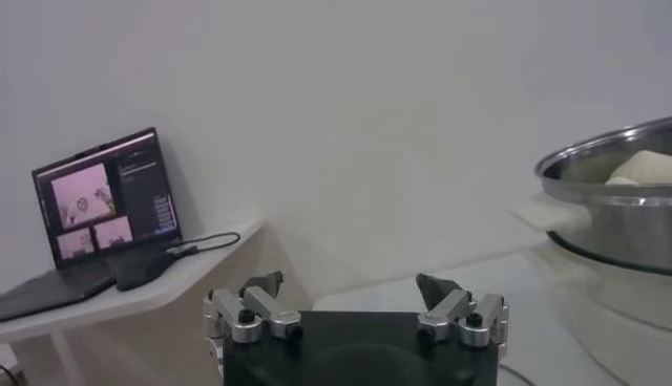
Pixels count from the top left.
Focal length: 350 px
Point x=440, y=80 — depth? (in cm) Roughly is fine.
Point x=440, y=80 appears at a camera distance of 67cm.

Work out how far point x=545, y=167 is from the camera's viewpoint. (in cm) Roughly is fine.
The photo places point x=545, y=167 at a depth of 43cm.

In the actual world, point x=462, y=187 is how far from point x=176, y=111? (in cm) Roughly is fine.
The segment joining point x=462, y=187 and point x=176, y=111 has a length of 65cm.

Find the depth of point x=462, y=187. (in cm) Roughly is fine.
The camera is separated from point x=462, y=187 by 70cm.

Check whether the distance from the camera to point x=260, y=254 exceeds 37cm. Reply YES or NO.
YES

